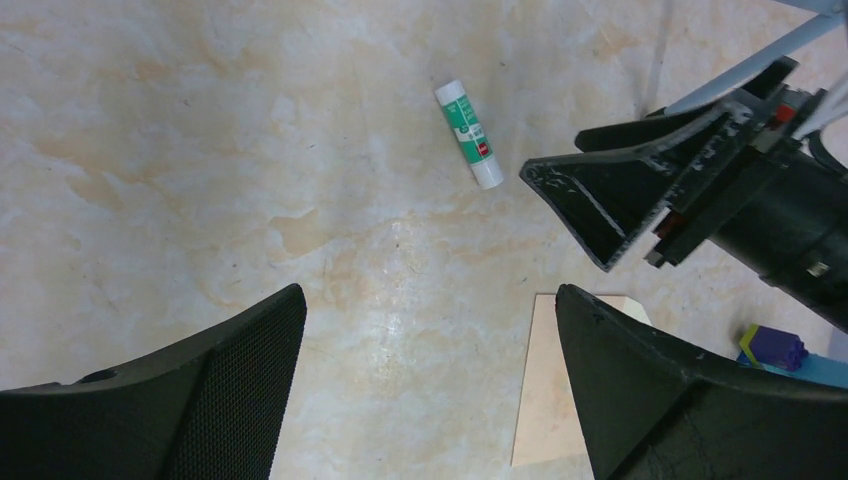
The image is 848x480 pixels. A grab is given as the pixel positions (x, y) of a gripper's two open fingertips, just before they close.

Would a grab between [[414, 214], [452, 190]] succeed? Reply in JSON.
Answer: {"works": false, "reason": "misses"}

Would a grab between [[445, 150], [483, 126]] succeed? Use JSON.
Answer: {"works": true}

